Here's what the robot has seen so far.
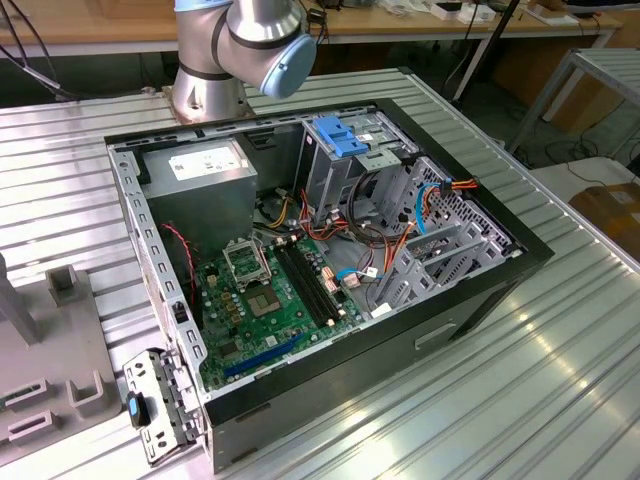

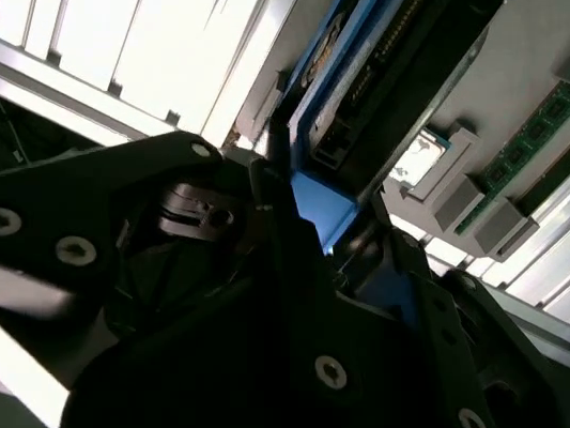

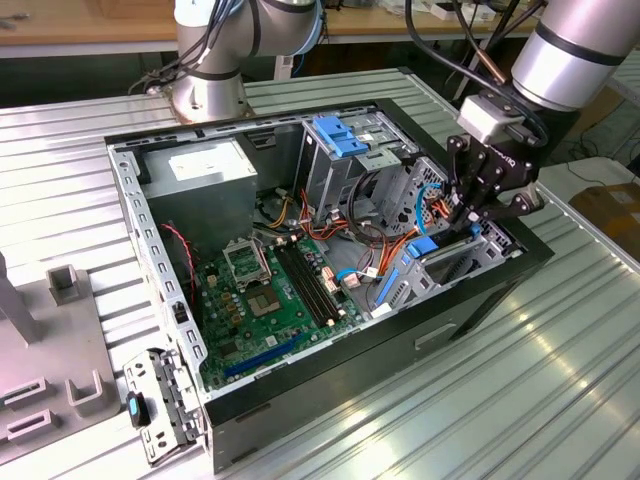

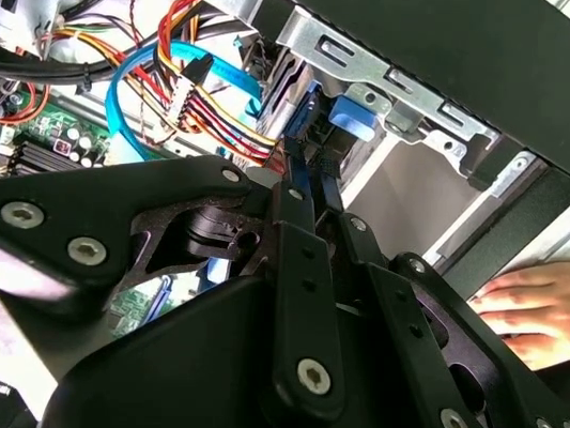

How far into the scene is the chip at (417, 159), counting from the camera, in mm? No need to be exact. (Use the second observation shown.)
about 258 mm
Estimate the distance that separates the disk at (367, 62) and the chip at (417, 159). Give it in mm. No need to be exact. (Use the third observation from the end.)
about 158 mm
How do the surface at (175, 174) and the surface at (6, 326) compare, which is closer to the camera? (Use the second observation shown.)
the surface at (6, 326)
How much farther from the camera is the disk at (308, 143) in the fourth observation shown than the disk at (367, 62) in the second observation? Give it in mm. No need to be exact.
49 mm
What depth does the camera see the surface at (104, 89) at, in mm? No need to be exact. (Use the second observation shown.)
about 260 mm
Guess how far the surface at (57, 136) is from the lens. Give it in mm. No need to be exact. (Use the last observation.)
about 301 mm
